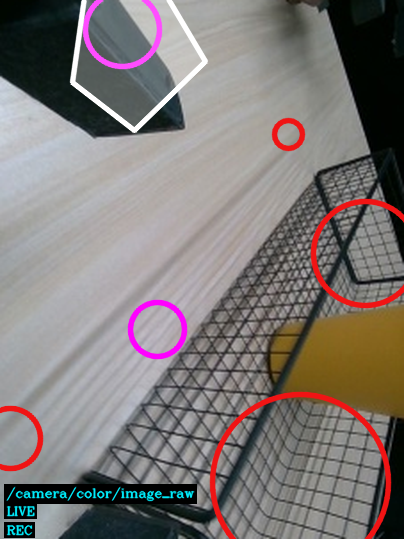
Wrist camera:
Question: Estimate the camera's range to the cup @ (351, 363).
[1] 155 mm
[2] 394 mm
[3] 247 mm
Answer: [3] 247 mm

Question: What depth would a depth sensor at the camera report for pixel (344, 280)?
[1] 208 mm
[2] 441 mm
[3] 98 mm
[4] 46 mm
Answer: [2] 441 mm

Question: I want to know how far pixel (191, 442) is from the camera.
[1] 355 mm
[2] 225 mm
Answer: [2] 225 mm

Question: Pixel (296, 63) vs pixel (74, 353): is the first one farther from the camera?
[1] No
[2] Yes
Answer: [2] Yes

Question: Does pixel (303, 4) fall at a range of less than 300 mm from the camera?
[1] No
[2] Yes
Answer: [1] No

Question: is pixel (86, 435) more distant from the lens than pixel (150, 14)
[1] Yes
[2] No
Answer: [2] No

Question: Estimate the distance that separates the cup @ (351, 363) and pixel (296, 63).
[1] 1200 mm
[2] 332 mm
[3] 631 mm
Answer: [2] 332 mm

